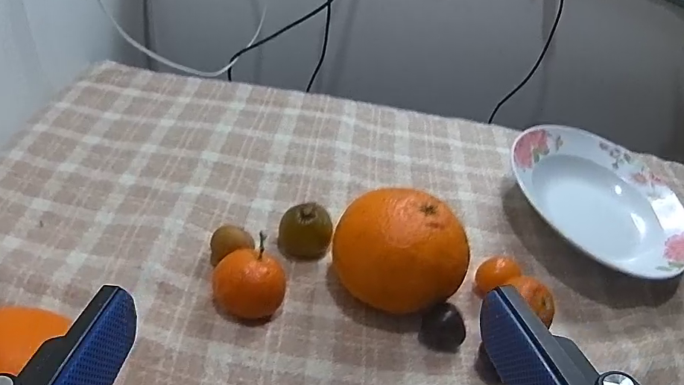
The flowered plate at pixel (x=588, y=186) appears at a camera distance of 35 cm.
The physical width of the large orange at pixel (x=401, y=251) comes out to 7 cm.
